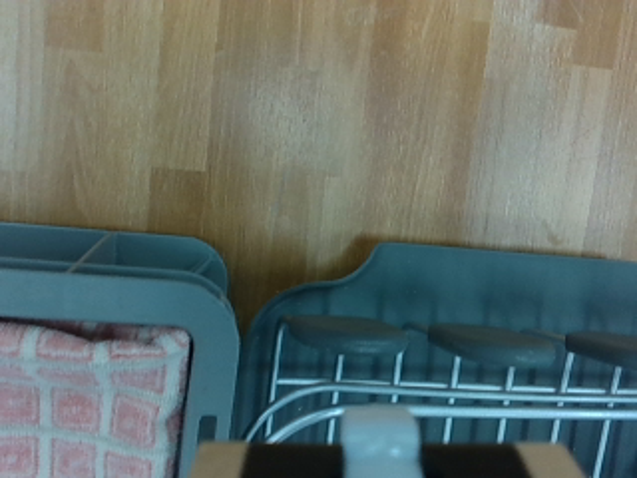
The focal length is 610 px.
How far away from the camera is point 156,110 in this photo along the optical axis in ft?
1.02

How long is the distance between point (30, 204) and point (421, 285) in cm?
20.3

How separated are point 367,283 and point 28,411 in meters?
0.17

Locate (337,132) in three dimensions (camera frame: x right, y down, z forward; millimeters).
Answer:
(5, -57, 330)

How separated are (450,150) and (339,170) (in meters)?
0.07

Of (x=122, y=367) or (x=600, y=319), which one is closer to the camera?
(x=122, y=367)

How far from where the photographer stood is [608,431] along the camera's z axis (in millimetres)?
356

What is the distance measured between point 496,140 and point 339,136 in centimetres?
9.2

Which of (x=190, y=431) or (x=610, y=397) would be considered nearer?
(x=190, y=431)

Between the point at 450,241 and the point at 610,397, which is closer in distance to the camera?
the point at 610,397

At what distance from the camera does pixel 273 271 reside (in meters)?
0.33

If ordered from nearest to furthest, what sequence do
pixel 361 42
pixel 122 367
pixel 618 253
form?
pixel 122 367 < pixel 361 42 < pixel 618 253

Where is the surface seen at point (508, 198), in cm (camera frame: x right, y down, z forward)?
(10.4, -2.3, 35.5)

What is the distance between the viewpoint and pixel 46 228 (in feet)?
0.96

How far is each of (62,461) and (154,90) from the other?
0.18m

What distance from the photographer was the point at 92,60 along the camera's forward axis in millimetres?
301

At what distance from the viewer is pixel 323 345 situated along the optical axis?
8.00 inches

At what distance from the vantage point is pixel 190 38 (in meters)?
0.31

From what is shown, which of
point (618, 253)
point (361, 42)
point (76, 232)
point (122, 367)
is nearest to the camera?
point (122, 367)

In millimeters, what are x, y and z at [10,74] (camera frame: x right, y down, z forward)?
(-153, -79, 295)

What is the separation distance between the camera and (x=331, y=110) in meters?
0.33

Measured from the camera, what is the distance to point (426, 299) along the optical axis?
329 mm

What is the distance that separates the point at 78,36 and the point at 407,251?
0.644 ft
